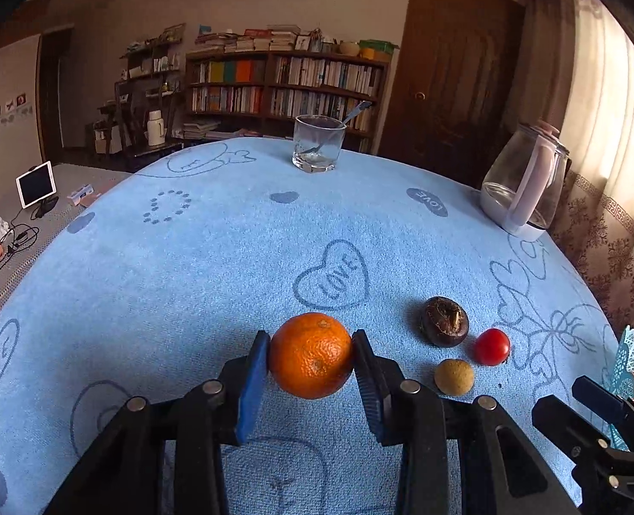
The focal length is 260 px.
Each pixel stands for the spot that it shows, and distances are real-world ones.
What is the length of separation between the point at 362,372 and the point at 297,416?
0.06 metres

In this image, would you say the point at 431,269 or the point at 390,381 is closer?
the point at 390,381

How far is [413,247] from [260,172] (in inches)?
8.67

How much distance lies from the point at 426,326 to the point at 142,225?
26.2cm

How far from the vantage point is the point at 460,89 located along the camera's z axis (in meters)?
1.40

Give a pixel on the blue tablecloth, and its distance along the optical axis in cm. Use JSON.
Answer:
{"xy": [186, 279], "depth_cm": 17.9}

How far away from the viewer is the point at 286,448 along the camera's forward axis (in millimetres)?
107

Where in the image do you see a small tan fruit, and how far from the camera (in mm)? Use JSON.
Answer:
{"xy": [453, 376], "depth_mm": 132}

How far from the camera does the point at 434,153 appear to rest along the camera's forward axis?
1731 mm

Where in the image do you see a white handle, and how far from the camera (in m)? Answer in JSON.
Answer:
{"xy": [523, 193], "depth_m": 0.281}

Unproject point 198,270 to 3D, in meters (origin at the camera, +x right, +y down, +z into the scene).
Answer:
(-0.091, 0.010, 0.187)

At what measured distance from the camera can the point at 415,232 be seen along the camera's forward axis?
28.1cm

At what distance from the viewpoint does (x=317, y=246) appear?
0.766 ft

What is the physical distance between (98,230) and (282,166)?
263mm

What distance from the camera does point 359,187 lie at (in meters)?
0.35

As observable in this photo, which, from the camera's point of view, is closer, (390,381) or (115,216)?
(390,381)

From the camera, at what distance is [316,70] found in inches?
58.87

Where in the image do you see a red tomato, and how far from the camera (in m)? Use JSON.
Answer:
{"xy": [491, 347], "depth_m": 0.153}

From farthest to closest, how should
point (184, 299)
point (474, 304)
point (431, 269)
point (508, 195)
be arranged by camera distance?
point (508, 195), point (431, 269), point (474, 304), point (184, 299)

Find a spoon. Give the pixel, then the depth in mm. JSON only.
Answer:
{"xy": [357, 112], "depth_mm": 308}

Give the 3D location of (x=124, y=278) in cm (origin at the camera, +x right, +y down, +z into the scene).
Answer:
(-14.9, 1.5, 16.4)

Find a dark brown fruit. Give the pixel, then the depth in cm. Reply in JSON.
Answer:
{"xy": [444, 321], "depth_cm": 16.4}

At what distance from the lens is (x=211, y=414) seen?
0.06 metres
